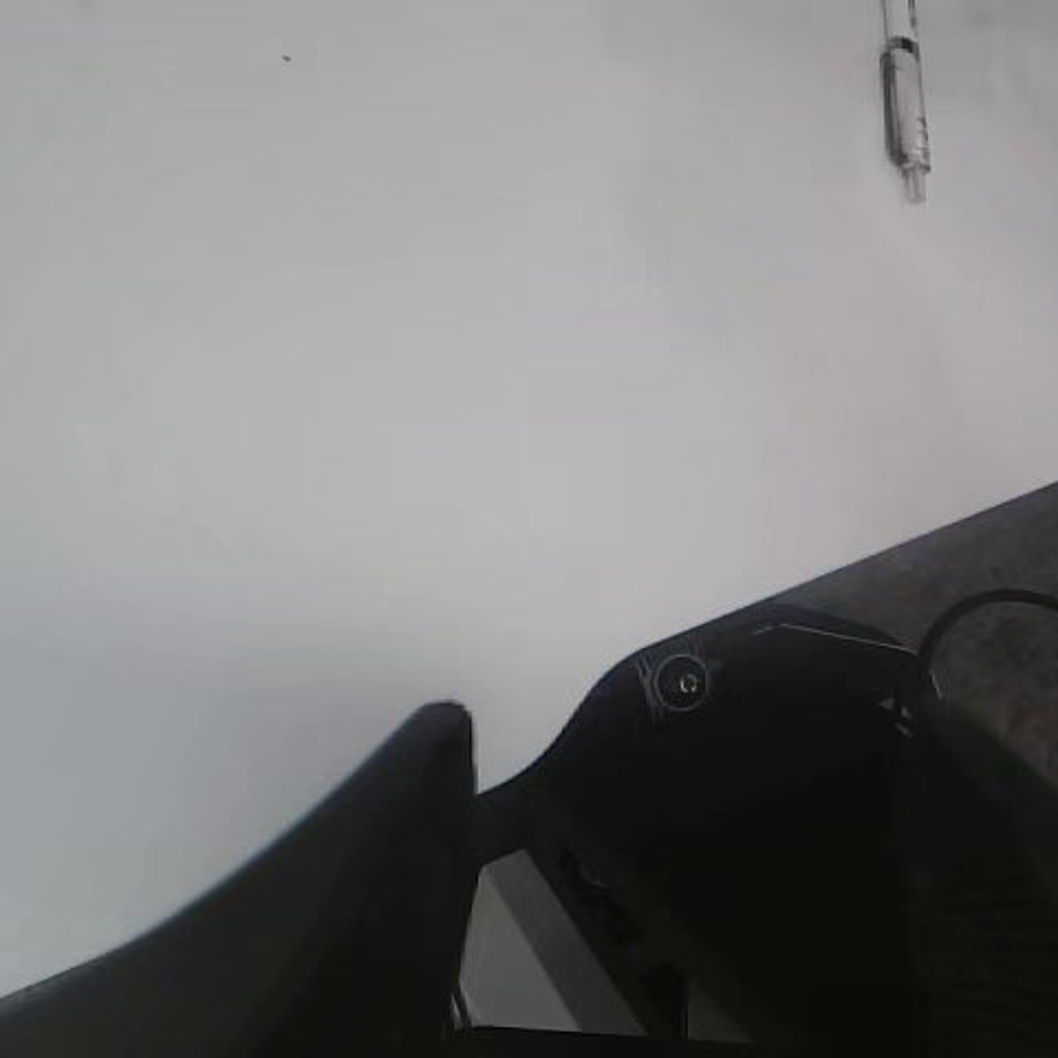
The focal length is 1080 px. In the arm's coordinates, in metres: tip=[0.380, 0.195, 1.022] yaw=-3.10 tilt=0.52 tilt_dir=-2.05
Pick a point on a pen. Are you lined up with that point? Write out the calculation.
Pen: pixel (902, 82)
Spot straight below the gripper: (473, 640)
Error right in the picture ≈ 0.158 m
Error up in the picture ≈ 0.215 m
Picture right, in the arm's axes = (cos(yaw), sin(yaw)) = (cos(-3.10), sin(-3.10)) = (-0.999, -0.042)
Picture up, in the arm's axes = (-sin(yaw), cos(yaw)) = (0.042, -0.999)
Move = error right × picture right + error up × picture up = 0.158 × (-0.999, -0.042) + 0.215 × (0.042, -0.999) = (-0.149, -0.221) m
Target = tip + move = (0.380, 0.195) + (-0.149, -0.221) = (0.231, -0.026) m
Length of the move = √((-0.149)² + (-0.221)²) = 0.267 m
Lined up (within 0.02 m)? 0.267 ≥ 0.02, so no
